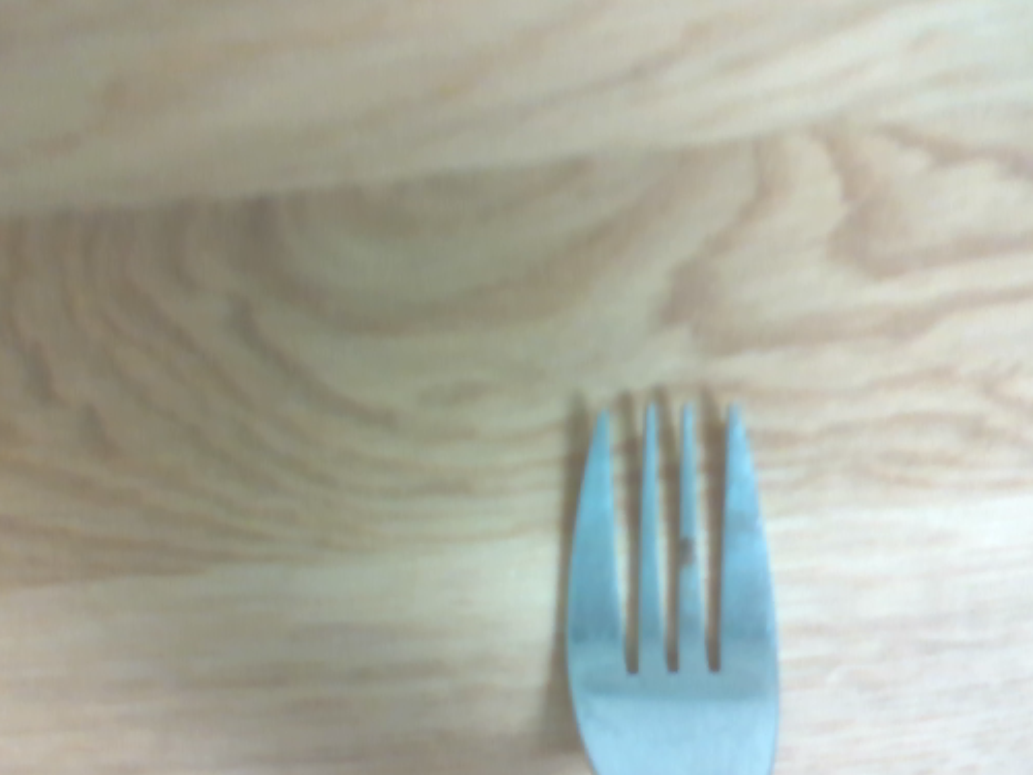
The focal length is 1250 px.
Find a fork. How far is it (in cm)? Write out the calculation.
Location: (678, 736)
Endpoints: (572, 692), (777, 681)
Size in pixels = sqrt((777 - 572)^2 + (692 - 681)^2) = 205 px
Physical size ≈ 2.6 cm
Depth = focal length * physical size / size in pixels = 1250 * 2.6 / 205 = 15.9 cm
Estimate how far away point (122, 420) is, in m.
0.172
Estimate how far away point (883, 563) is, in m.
0.170
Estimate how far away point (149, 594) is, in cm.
17.2
